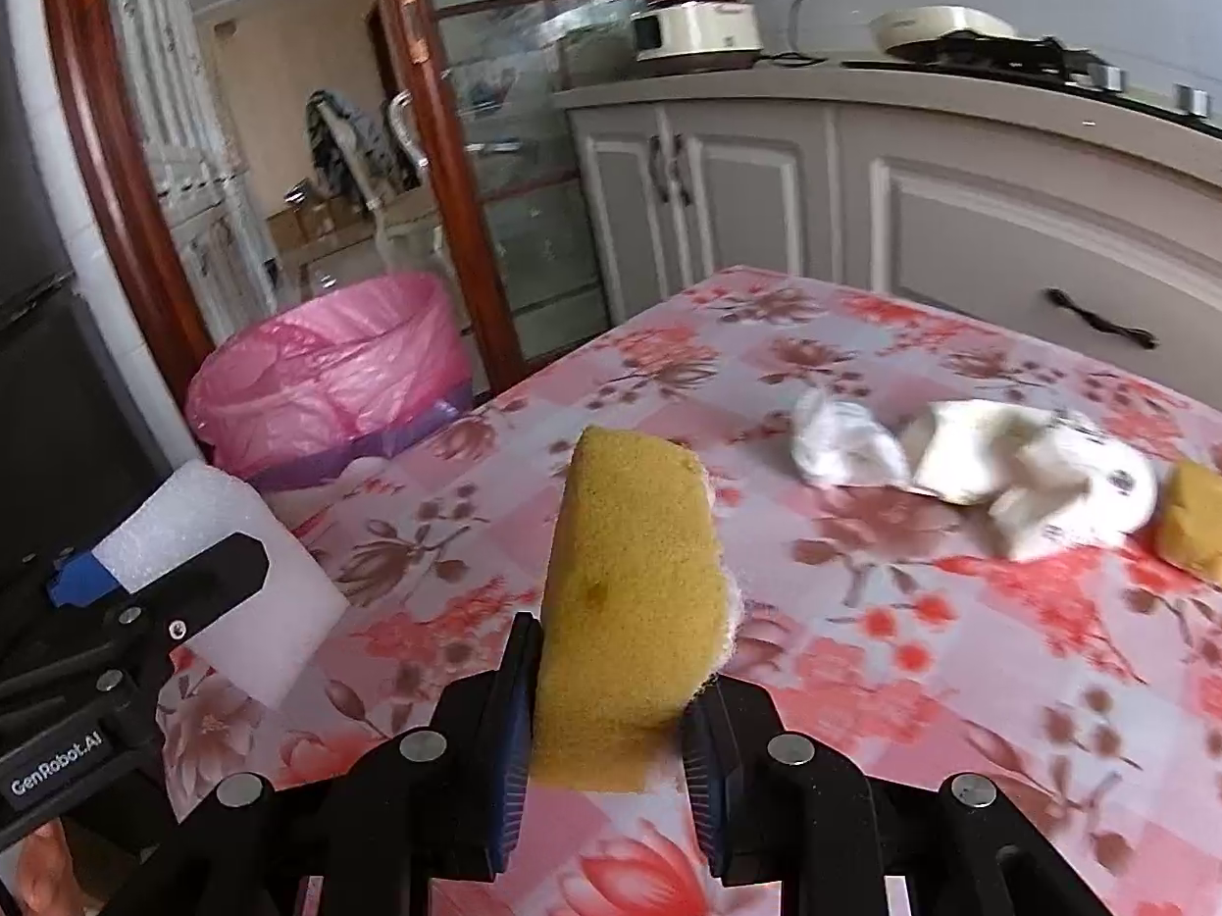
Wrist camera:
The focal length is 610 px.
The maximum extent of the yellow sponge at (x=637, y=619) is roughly 6.9 cm.
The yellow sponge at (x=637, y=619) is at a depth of 9.4 cm.
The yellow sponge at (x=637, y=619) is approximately 3.1 cm in width.
